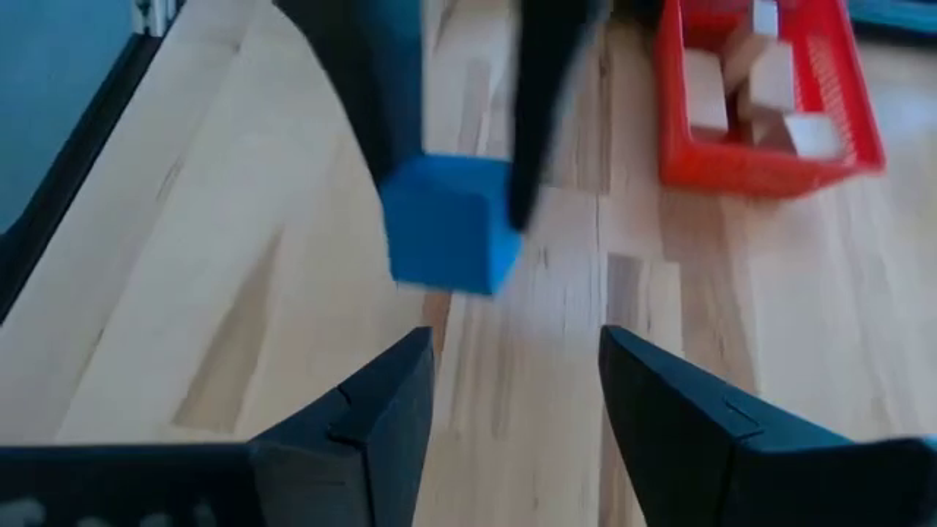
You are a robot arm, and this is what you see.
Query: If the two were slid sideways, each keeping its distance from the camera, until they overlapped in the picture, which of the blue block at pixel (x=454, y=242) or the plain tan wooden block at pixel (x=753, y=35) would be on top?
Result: The blue block.
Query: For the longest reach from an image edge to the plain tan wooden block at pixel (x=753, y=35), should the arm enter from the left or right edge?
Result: Left.
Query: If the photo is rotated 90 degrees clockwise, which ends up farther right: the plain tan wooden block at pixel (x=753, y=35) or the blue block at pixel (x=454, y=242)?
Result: The plain tan wooden block.
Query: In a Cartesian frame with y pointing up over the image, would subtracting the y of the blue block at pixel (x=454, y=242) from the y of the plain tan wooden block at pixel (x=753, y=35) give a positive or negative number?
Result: Positive.
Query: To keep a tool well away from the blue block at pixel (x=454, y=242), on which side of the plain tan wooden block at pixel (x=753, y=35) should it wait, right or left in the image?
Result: Right.
